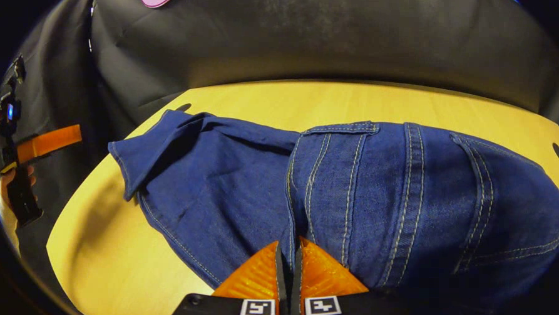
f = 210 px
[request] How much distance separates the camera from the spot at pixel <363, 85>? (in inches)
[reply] 13.9 inches
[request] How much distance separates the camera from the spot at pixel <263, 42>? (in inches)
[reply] 15.2 inches
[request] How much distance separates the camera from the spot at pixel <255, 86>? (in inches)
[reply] 18.7 inches
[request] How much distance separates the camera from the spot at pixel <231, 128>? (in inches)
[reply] 9.9 inches
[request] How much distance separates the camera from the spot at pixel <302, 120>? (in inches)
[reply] 11.9 inches
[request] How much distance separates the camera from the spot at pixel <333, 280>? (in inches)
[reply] 3.2 inches
